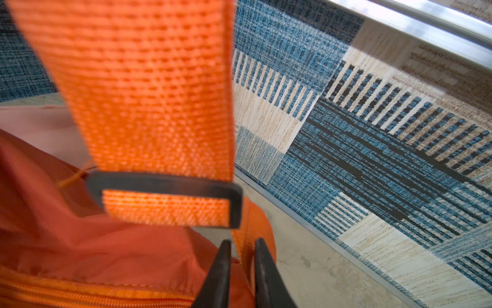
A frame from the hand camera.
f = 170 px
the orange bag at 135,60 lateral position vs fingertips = Left: 28 mm.
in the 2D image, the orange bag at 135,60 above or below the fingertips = Above.
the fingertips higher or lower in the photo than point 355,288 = Higher.
